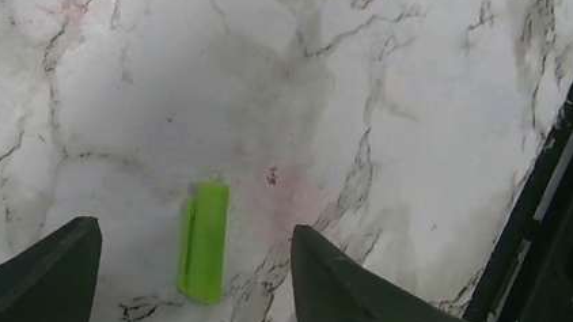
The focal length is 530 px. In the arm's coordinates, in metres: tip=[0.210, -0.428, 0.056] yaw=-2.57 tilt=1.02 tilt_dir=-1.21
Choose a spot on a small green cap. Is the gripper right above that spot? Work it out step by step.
Small green cap: at (205, 241)
Spot straight below the gripper: (157, 237)
Error right in the picture ≈ 0.016 m
Error up in the picture ≈ -0.002 m
Picture right, in the arm's axes = (cos(yaw), sin(yaw)) = (cos(-2.57), sin(-2.57)) = (-0.841, -0.541)
Picture up, in the arm's axes = (-sin(yaw), cos(yaw)) = (0.541, -0.841)
Move = error right * picture right + error up * picture up = 0.016 * (-0.841, -0.541) + (-0.002) * (0.541, -0.841) = (-0.015, -0.007) m
Goal = tip + move = (0.210, -0.428) + (-0.015, -0.007) = (0.195, -0.435) m
Distance to move = sqrt((-0.015)^2 + (-0.007)^2) = 0.017 m
Lined up (within 0.02 m)? 0.017 < 0.02, so yes
